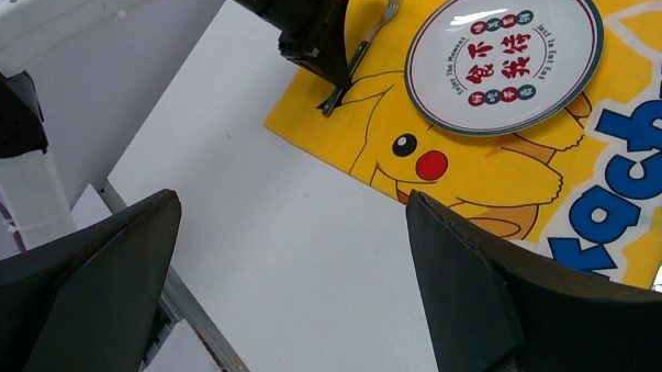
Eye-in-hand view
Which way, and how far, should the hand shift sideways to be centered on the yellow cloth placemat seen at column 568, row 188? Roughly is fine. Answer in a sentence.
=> Centering the tool tip on the yellow cloth placemat seen at column 568, row 188 calls for a sideways translation of 24 cm to the right.
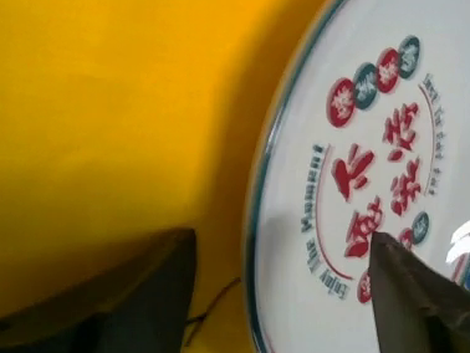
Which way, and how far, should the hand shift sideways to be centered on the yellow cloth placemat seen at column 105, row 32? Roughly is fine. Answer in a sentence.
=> Centering the tool tip on the yellow cloth placemat seen at column 105, row 32 calls for a sideways translation of 4 cm to the left.
